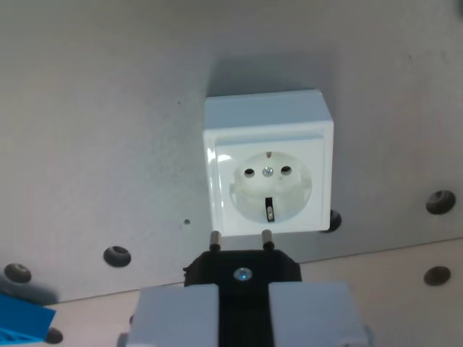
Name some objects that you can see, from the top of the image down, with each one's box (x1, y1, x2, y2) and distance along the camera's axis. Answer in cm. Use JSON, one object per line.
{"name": "white power socket", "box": [203, 90, 334, 236], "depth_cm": 22.0}
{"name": "blue plastic part", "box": [0, 294, 56, 346], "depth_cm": 28.5}

